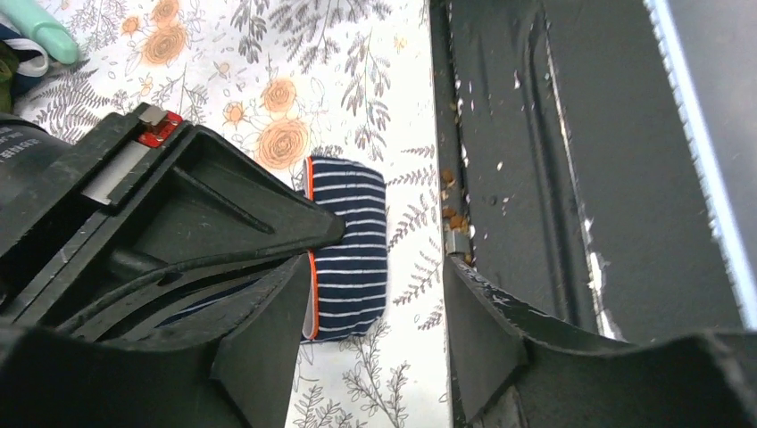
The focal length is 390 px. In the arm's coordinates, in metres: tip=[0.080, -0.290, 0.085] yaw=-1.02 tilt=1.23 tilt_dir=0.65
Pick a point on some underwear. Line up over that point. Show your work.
Underwear: pixel (353, 245)
Going straight down, the gripper lands at: (412, 294)
Offset right in the picture ≈ -0.022 m
Offset up in the picture ≈ 0.020 m
Picture right, in the arm's axes = (cos(yaw), sin(yaw)) = (cos(-1.02), sin(-1.02)) = (0.523, -0.852)
Picture up, in the arm's axes = (-sin(yaw), cos(yaw)) = (0.852, 0.523)
Move = offset right × picture right + offset up × picture up = -0.022 × (0.523, -0.852) + 0.020 × (0.852, 0.523) = (0.006, 0.029) m
Goal = tip + move = (0.080, -0.290) + (0.006, 0.029) = (0.086, -0.261) m
Distance to move = √(0.006² + 0.029²) = 0.030 m
Lined up already (within 0.02 m)? 0.030 ≥ 0.02, so no
